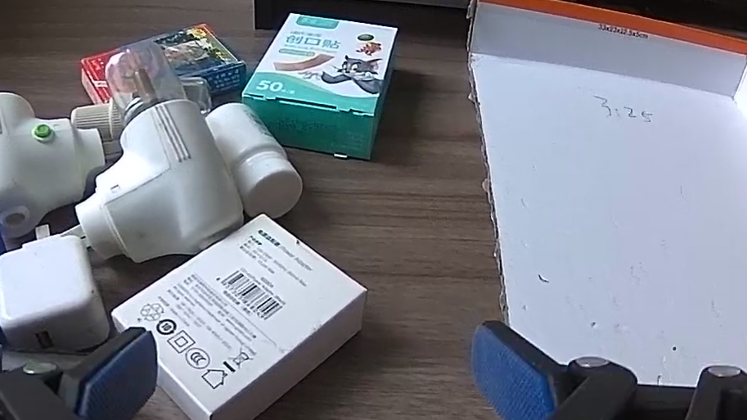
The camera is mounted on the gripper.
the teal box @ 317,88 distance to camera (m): 0.313
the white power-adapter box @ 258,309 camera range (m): 0.214
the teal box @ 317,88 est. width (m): 0.072
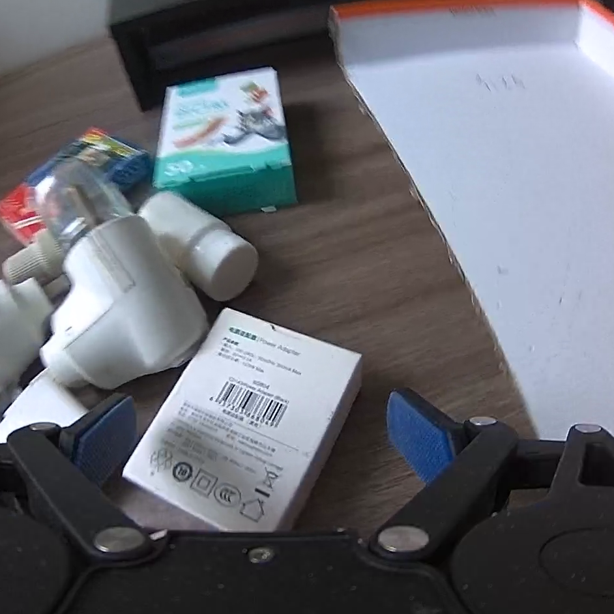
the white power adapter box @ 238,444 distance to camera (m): 0.156
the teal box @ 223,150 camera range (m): 0.243
